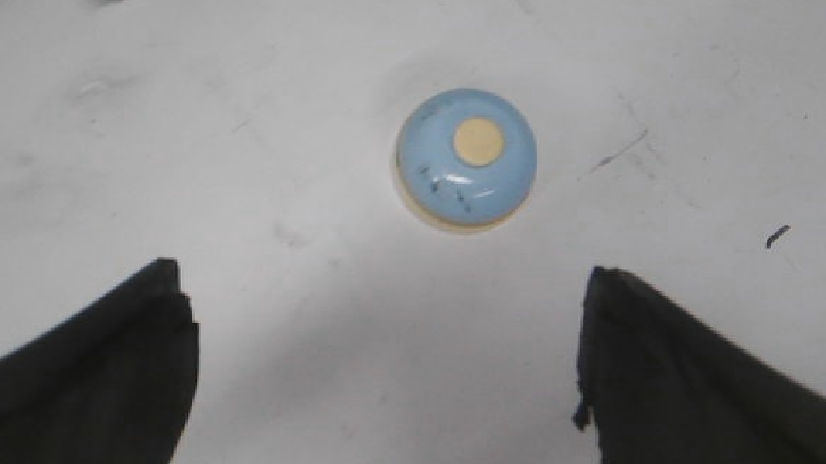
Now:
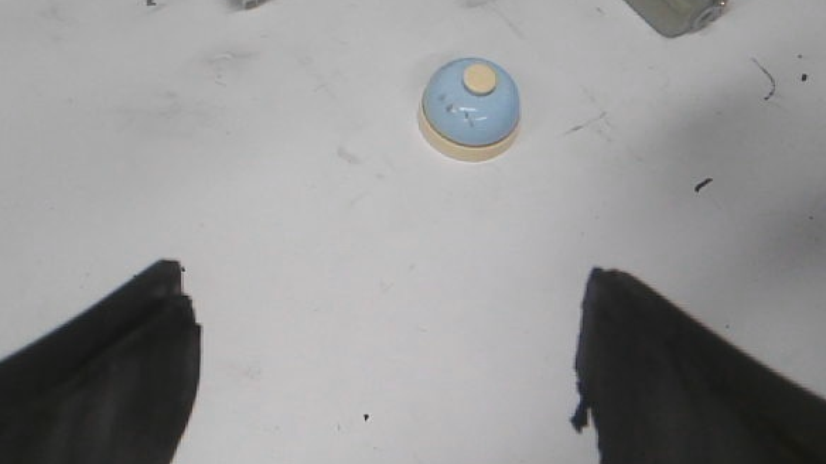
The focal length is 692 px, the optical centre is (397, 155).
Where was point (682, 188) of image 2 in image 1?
[748, 244]
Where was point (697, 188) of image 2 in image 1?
[769, 243]
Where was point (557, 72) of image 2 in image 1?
[580, 68]
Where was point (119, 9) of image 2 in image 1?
out of view
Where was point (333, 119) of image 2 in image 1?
[261, 180]
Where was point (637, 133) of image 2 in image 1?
[690, 160]
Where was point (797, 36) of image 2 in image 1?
out of view
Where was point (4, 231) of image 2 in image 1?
out of view
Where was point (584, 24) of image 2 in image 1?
out of view
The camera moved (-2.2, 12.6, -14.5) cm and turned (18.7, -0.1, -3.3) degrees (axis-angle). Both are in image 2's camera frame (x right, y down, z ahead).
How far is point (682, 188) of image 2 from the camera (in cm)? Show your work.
Same point in image 1: (748, 244)
Lens distortion: small
With the camera's turn undone = (748, 244) rotated by (-18.7, 0.1, 3.3) degrees = (775, 517)
Parallax in y = 517 − 188 = 329 px
Pixels from centre = 517 − 155 = 362 px
Depth = (focal length × move down − pixels from centre × move ahead) / parallax = (692 × 12.6 − 362 × (-14.5)) / 329 = (8719.2 − (-5249)) / 329 = 13968.2 / 329 = 42.5 cm
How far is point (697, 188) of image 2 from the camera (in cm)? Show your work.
Same point in image 1: (769, 243)
Lens distortion: small
With the camera's turn undone = (769, 243) rotated by (-18.7, 0.1, 3.3) degrees = (798, 517)
Parallax in y = 517 − 188 = 329 px
Pixels from centre = 517 − 155 = 362 px
Depth = (focal length × move down − pixels from centre × move ahead) / parallax = (692 × 12.6 − 362 × (-14.5)) / 329 = (8719.2 − (-5249)) / 329 = 13968.2 / 329 = 42.5 cm
